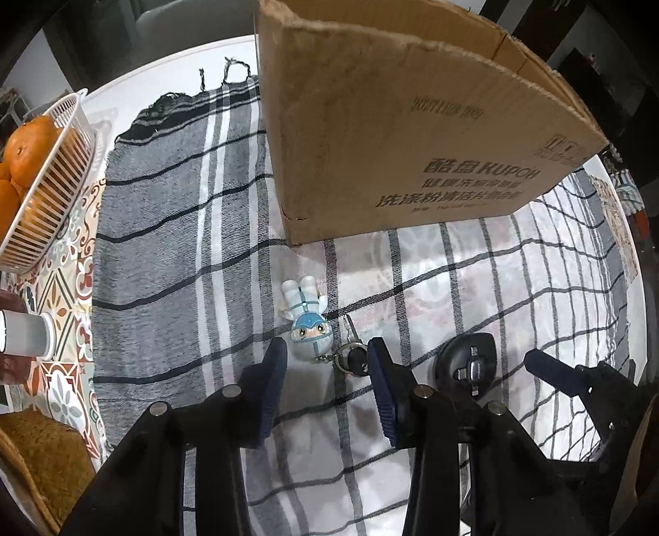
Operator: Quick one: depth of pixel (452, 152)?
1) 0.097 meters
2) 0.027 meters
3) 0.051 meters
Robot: 1
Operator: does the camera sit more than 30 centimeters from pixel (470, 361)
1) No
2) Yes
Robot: 1
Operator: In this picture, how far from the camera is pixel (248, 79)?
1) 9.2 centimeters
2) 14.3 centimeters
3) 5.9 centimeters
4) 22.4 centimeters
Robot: 4
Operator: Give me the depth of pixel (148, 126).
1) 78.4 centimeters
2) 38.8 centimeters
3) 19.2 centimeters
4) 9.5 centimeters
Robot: 3
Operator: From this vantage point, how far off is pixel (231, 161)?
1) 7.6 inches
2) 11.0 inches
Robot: 1
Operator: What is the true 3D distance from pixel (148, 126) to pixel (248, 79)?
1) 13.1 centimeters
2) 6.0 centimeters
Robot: 1
